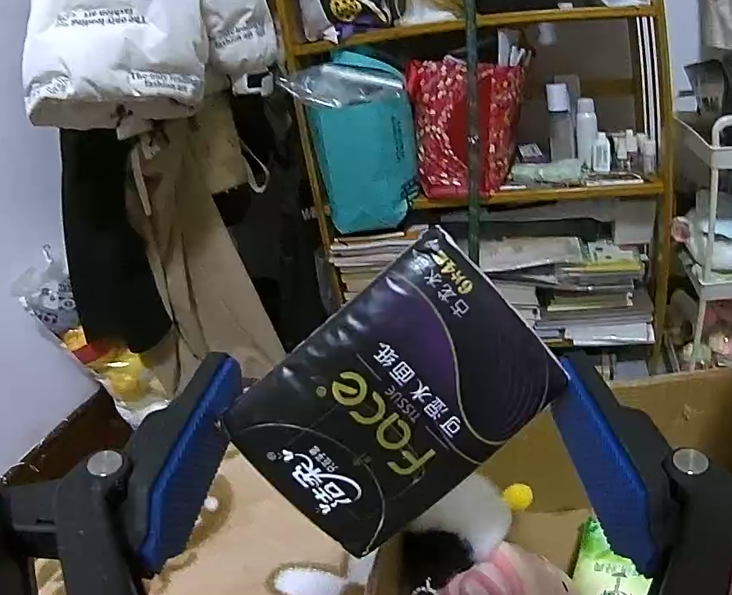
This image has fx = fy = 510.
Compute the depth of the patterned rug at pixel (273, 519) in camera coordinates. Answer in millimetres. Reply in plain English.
The camera depth at the patterned rug at pixel (273, 519) is 352mm.

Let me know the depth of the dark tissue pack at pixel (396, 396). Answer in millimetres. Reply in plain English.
From the lens, the dark tissue pack at pixel (396, 396) is about 100mm away.

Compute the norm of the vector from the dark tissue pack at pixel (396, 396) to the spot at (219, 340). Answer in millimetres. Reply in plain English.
From the dark tissue pack at pixel (396, 396) to the spot at (219, 340) it is 1039mm.

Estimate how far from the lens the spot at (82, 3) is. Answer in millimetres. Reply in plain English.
The spot at (82, 3) sits 536mm from the camera.

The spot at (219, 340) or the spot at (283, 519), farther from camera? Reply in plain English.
Of the spot at (219, 340) and the spot at (283, 519), the more distant from the viewpoint is the spot at (219, 340).

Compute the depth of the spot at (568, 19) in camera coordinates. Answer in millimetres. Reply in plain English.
The spot at (568, 19) lies at roughly 723mm from the camera.

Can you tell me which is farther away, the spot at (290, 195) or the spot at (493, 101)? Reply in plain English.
Of the spot at (290, 195) and the spot at (493, 101), the more remote from the camera is the spot at (290, 195).

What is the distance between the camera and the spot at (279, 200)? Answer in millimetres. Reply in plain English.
The spot at (279, 200) has a depth from the camera of 1098mm.

